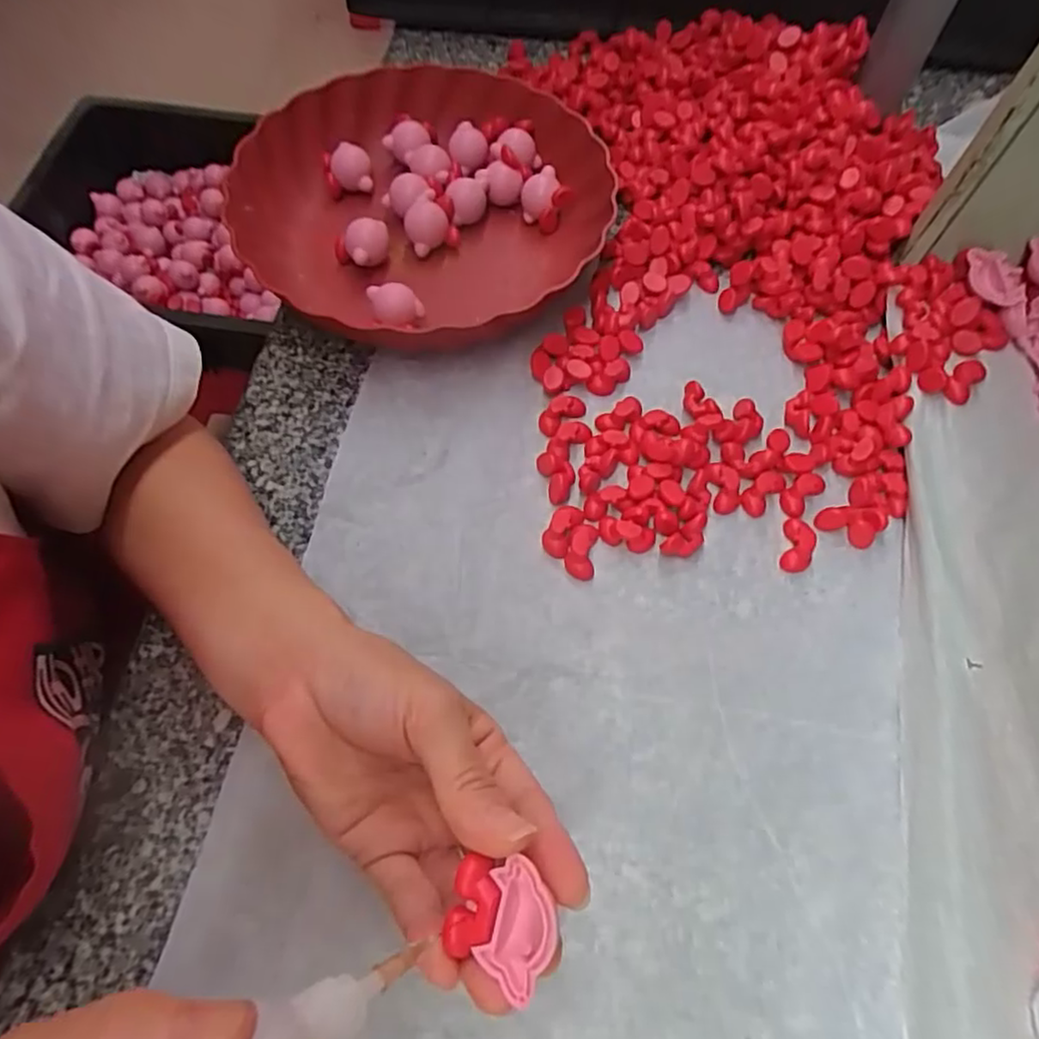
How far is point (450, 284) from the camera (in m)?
0.43
